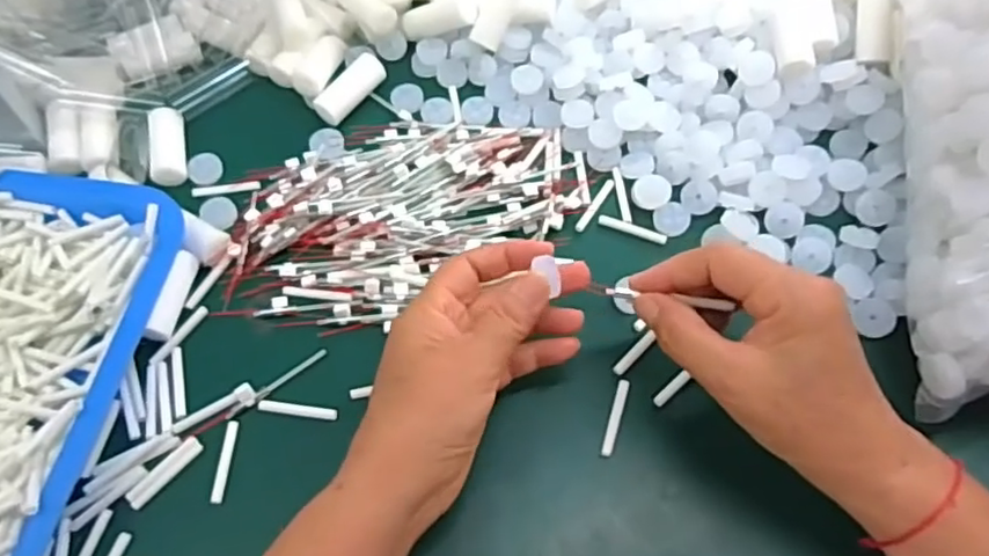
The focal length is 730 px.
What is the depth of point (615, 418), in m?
0.36
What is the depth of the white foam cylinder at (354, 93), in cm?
47.6
